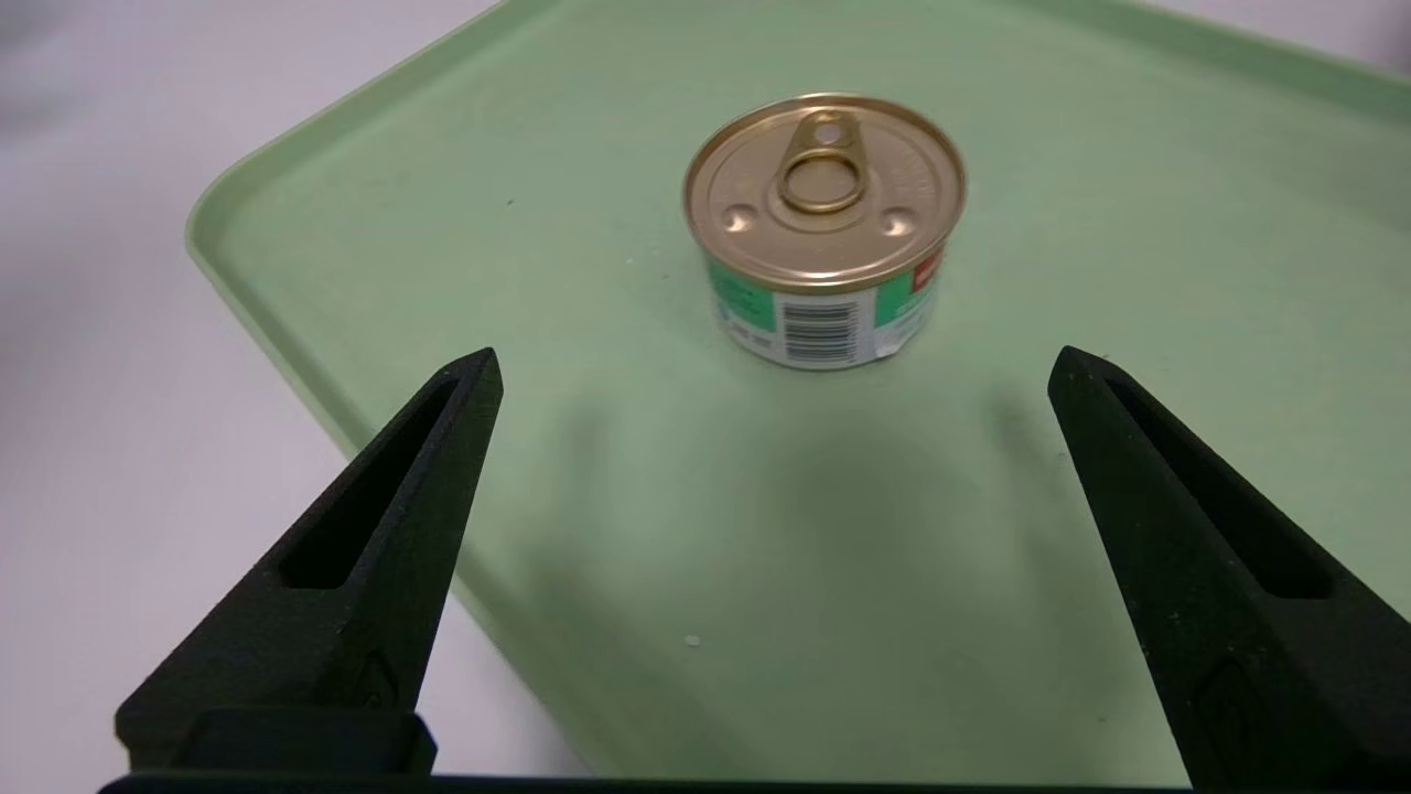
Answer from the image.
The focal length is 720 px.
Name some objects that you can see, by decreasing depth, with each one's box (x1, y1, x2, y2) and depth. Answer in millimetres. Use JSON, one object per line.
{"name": "small tin can", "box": [683, 93, 967, 369], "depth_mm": 165}
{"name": "green tray", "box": [189, 0, 1411, 785], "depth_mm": 160}

